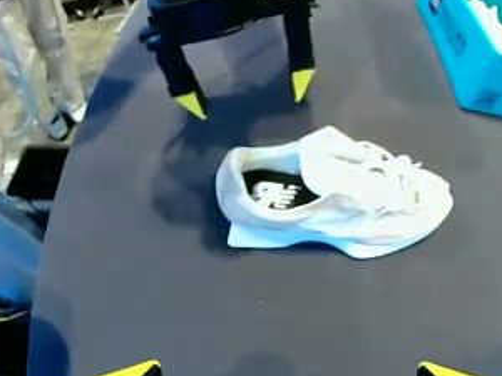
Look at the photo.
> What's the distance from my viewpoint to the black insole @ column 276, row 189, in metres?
I'd say 0.405 m.
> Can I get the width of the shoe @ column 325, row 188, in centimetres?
Close to 12.4 cm.
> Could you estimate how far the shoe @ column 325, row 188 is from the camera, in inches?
About 14.0 in.
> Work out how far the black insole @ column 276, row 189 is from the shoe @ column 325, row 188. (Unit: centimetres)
Close to 7.1 cm.
